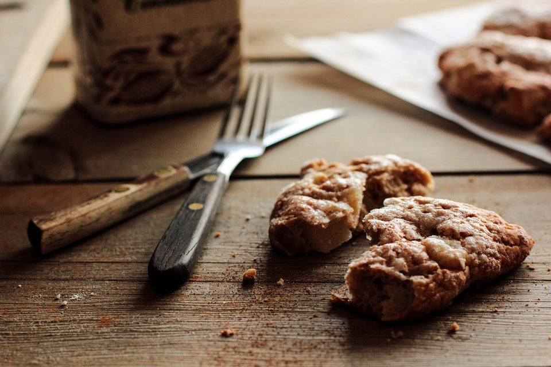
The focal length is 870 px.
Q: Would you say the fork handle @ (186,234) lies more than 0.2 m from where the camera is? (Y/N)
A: Y
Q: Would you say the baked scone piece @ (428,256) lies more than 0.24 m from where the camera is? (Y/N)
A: Y
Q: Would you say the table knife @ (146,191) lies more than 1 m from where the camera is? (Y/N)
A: N
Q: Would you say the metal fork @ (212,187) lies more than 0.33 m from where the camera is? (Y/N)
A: Y
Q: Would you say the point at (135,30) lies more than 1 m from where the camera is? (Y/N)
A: N
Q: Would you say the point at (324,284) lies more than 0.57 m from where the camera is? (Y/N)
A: N
